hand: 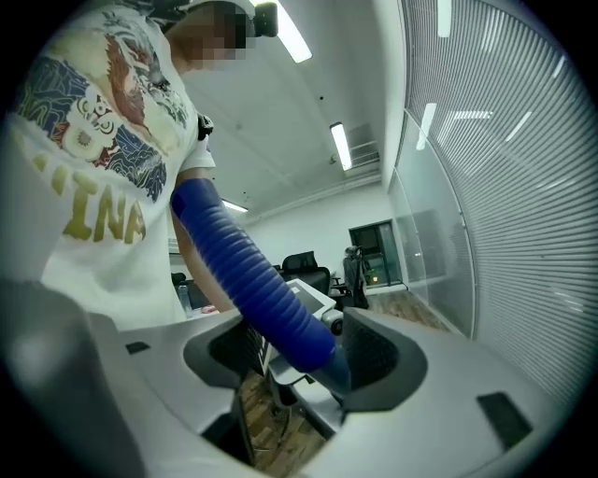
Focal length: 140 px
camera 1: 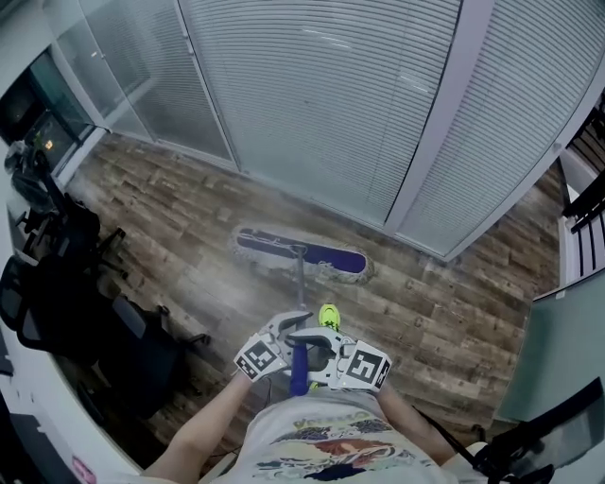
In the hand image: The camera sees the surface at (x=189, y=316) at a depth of 0.89 m.
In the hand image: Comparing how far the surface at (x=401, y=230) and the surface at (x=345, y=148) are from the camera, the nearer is the surface at (x=345, y=148).
